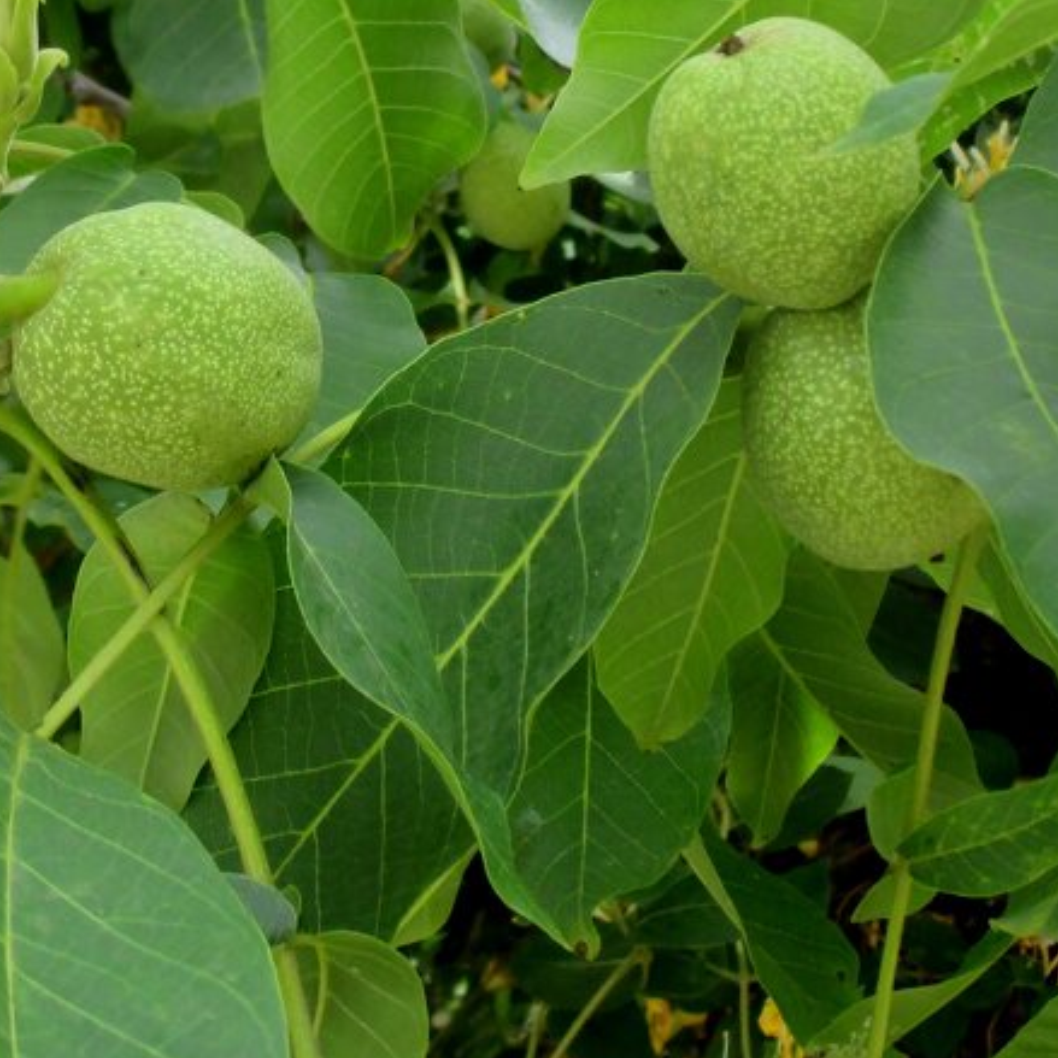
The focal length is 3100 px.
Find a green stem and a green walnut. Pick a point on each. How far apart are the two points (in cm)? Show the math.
Green stem: at (919, 803), depth: about 49.2 cm
Green walnut: at (167, 348), depth: about 44.6 cm
Offset in the image plane: about 13.7 cm
Depth offset = 49.2 - 44.6 = 4.6 cm
Total distance = sqrt(offset in the image plane^2 + depth offset^2) = sqrt(13.7^2 + 4.6^2) = 14.5 cm
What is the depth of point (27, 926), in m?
0.390
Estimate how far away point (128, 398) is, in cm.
44.8
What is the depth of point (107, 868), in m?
0.402
